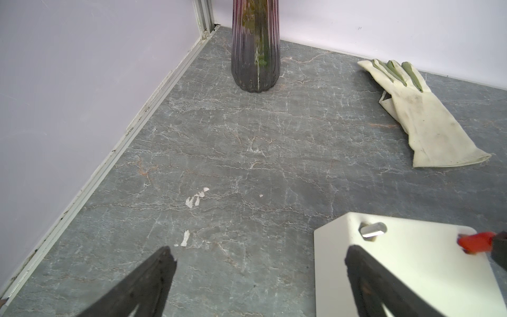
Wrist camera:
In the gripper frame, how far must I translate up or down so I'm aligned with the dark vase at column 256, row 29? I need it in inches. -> up by 5.1 inches
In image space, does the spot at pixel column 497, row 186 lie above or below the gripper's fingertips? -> above
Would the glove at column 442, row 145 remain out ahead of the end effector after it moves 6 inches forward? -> yes
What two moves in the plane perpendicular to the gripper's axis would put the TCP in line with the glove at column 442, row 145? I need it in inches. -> right by 12.9 inches, down by 1.5 inches
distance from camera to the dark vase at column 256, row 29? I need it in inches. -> 11.6 inches
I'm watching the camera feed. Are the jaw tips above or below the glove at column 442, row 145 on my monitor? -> below
